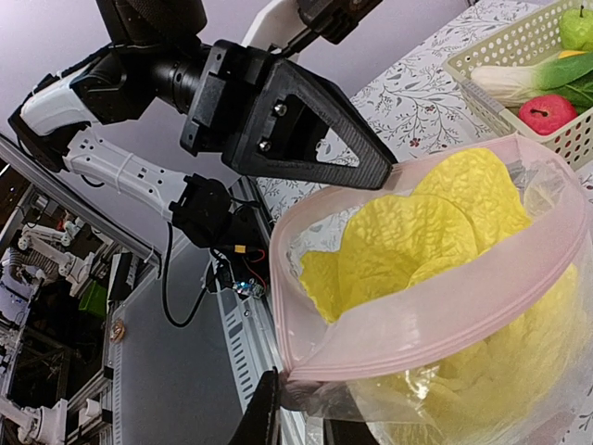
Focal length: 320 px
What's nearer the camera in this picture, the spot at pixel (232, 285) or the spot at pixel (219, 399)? the spot at pixel (219, 399)
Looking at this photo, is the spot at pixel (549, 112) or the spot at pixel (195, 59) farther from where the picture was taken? the spot at pixel (549, 112)
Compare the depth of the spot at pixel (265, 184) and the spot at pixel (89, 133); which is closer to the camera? the spot at pixel (89, 133)
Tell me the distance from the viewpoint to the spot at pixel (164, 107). 561 mm
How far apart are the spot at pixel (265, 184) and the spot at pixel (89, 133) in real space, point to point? 338 mm
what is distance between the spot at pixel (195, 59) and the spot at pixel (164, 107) 435 mm
